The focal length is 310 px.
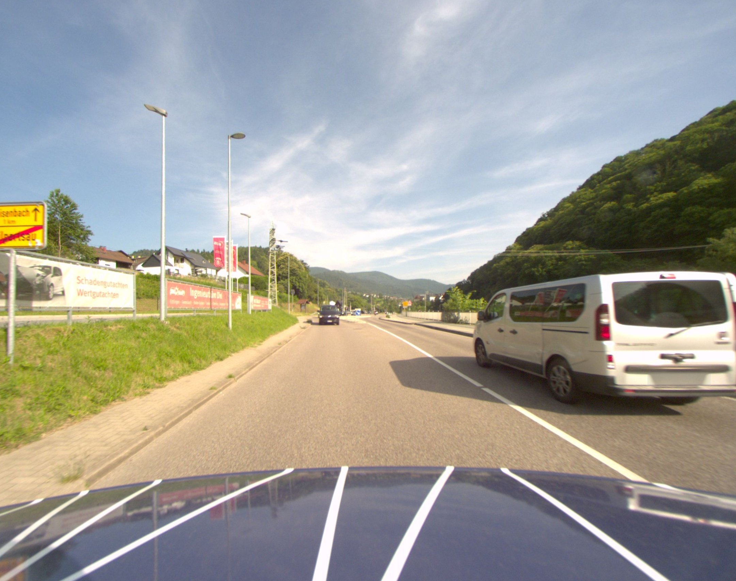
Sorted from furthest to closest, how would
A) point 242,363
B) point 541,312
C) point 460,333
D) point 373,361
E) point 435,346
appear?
point 460,333 > point 435,346 > point 373,361 > point 242,363 > point 541,312

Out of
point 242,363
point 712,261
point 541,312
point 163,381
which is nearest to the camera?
point 541,312

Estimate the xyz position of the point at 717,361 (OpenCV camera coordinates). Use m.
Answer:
(3.19, 0.67, 3.08)

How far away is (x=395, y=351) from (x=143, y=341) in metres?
8.10

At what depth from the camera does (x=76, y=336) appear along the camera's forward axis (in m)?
5.55

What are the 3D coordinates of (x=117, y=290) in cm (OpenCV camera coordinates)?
(-604, 1, 704)

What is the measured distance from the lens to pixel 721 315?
10.2 feet

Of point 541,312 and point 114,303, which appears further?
point 114,303

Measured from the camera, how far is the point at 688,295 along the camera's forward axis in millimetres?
3233

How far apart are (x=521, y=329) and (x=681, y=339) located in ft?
9.82

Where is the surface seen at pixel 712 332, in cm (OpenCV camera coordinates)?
(302, 38, 297)

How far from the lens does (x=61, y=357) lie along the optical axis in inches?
184

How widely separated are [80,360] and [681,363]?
8.16 m

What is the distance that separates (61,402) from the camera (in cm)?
388

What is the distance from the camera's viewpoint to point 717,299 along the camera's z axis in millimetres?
3088

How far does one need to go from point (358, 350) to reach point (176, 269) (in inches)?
3064

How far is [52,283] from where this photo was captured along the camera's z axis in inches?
208

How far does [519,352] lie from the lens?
242 inches

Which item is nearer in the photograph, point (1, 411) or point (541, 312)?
point (1, 411)

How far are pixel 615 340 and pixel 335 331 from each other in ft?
60.5

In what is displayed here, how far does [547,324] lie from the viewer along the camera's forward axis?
5325 millimetres

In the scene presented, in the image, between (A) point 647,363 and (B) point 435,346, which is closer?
(A) point 647,363

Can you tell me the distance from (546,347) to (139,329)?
352 inches
